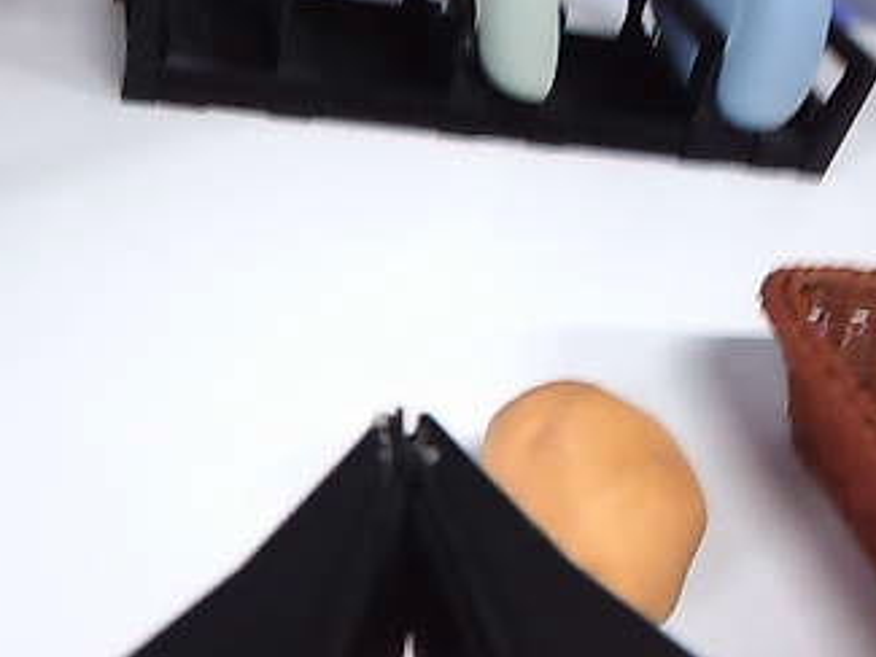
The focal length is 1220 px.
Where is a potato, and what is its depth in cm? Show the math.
Location: (602, 486)
Edges: (521, 396), (691, 565)
Apparent span = √((691 - 521)² + (565 - 396)²) = 240 px
Physical span ≈ 7.3 cm
Distance from the camera = focal length · physical span / apparent span = 1220 · 7.3 / 240 = 37.1 cm
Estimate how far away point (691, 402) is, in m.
0.512
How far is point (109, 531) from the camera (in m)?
0.383
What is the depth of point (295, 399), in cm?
45.0
